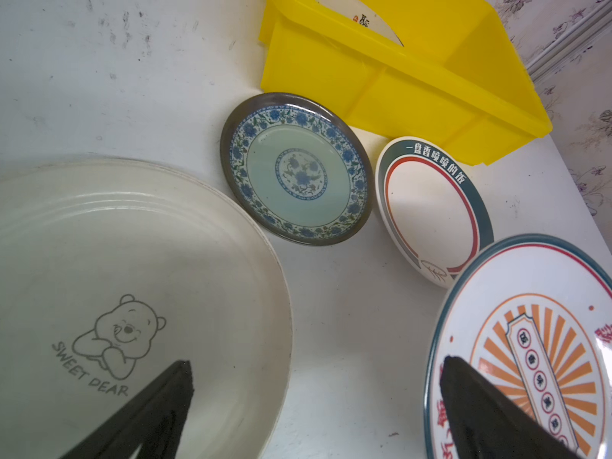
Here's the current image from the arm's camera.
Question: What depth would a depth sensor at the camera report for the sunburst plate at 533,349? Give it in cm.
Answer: ~15.6 cm

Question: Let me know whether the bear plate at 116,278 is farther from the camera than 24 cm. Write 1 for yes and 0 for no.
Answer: 0

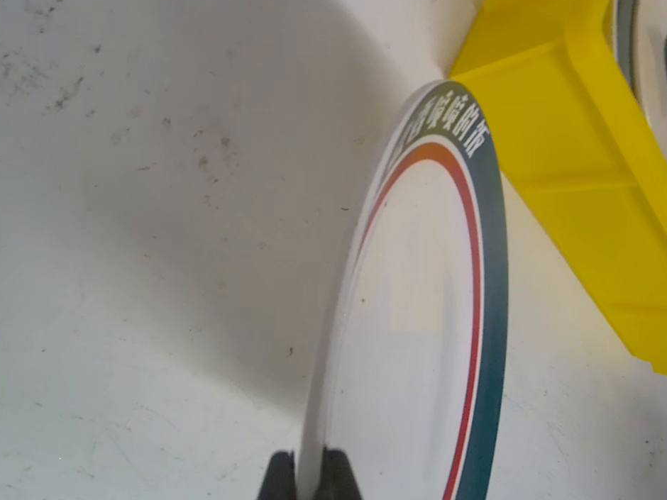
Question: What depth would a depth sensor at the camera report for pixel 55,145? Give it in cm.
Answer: ~16.8 cm

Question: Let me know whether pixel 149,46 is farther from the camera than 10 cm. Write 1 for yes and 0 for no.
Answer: 1

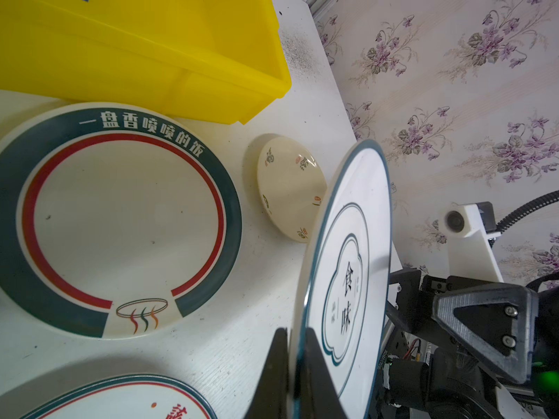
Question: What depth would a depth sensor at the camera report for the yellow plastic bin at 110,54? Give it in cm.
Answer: ~15.7 cm

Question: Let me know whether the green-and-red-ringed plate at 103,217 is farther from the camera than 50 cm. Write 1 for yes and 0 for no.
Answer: 0

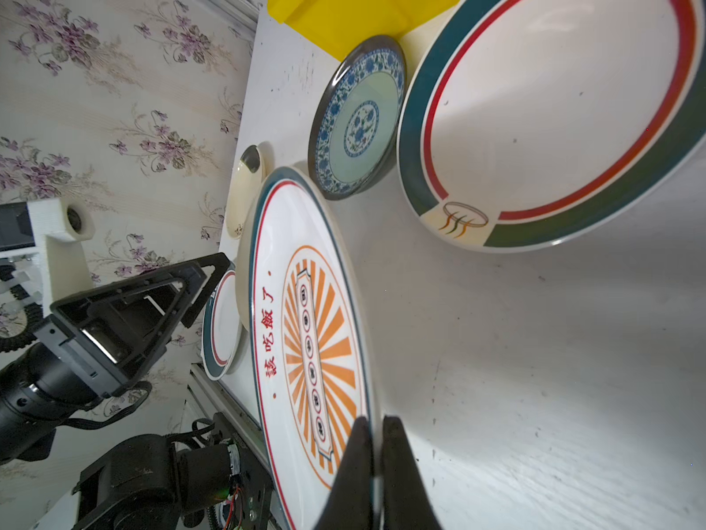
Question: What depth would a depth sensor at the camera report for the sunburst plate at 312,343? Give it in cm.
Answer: ~16.1 cm

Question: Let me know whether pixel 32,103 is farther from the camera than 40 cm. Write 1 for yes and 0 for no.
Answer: 1

